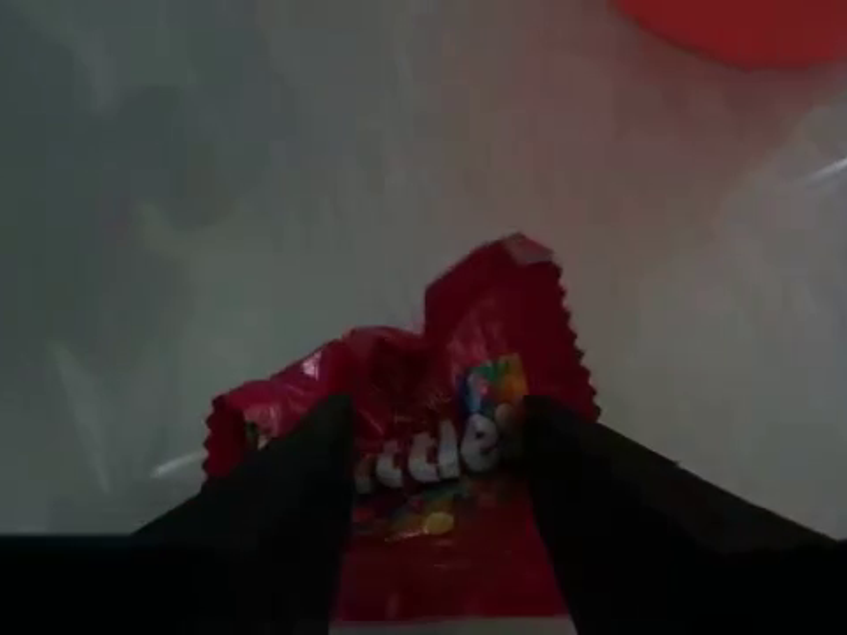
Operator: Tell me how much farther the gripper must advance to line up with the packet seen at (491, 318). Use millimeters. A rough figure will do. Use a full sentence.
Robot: Along the gripper's pointing direction, the packet seen at (491, 318) lies ahead of the fingertips by 5 mm.
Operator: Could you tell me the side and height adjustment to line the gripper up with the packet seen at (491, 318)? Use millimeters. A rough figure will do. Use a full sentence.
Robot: To aim the arm at the packet seen at (491, 318), jog it 8 mm right and 18 mm up.
